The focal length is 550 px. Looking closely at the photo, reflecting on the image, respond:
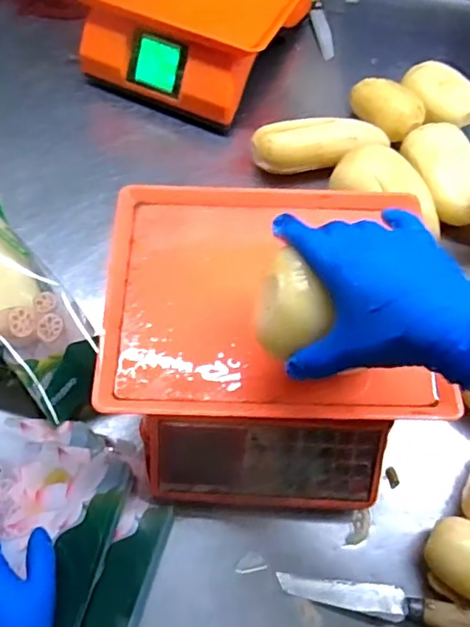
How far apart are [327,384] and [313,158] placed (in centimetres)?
32.3

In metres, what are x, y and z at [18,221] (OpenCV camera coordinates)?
(-0.272, -0.115, 0.683)

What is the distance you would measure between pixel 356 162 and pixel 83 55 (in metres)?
0.417

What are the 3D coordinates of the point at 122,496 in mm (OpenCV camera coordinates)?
(-104, 168, 504)

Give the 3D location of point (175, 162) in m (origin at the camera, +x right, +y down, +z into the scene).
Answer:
(-0.082, -0.206, 0.749)

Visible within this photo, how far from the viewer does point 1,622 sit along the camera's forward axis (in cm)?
41.6

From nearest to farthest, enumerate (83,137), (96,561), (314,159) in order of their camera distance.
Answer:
1. (96,561)
2. (314,159)
3. (83,137)

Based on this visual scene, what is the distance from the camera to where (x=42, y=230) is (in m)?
0.683

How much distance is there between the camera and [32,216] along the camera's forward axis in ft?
2.267

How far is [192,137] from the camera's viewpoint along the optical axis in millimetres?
768

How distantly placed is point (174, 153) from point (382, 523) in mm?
528

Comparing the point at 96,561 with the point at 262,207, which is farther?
the point at 262,207

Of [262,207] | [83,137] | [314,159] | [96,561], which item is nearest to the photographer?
[96,561]

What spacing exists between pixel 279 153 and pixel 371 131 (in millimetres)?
133

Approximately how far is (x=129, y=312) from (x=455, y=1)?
0.872 m

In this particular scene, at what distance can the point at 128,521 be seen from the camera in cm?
49.8

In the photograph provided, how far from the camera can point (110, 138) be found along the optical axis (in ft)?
2.538

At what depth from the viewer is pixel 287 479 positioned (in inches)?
19.38

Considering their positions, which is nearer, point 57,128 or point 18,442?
point 18,442

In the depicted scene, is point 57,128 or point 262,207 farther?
point 57,128

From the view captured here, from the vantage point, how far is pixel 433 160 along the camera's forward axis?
0.695 m

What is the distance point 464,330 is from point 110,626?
1.236 feet

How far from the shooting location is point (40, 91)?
32.09 inches
